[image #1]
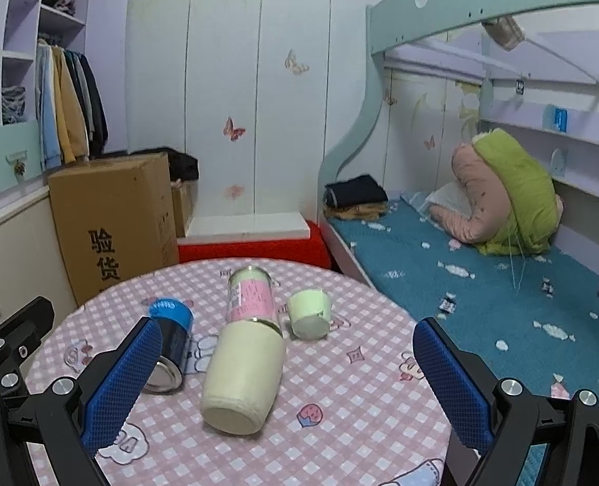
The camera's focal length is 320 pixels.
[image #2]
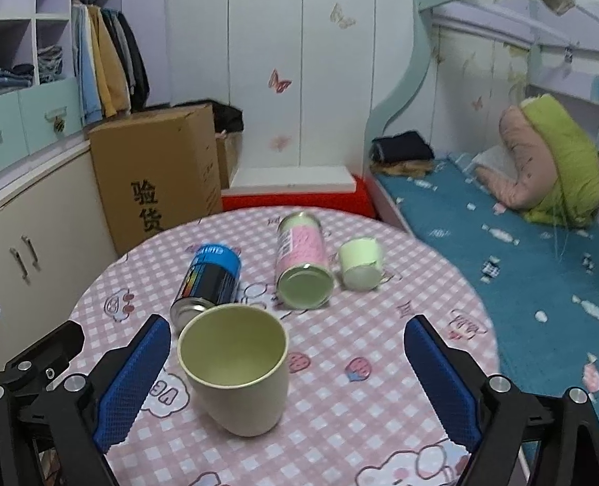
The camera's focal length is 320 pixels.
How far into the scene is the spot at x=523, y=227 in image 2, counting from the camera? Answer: ~113.9 cm
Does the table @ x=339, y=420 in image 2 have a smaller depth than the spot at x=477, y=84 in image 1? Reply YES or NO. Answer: YES
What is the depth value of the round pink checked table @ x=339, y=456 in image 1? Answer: ~25.7 cm
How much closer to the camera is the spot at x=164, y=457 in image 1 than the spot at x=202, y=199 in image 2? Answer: 92.4 cm
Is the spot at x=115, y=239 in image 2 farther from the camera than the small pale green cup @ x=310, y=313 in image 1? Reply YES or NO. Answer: YES
